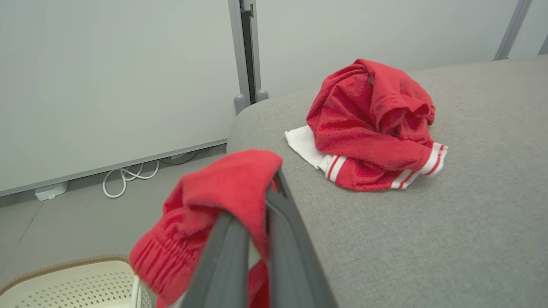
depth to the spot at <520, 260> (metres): 0.22
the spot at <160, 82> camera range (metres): 0.70
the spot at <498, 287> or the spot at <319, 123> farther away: spot at <319, 123>
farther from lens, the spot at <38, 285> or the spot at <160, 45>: spot at <160, 45>
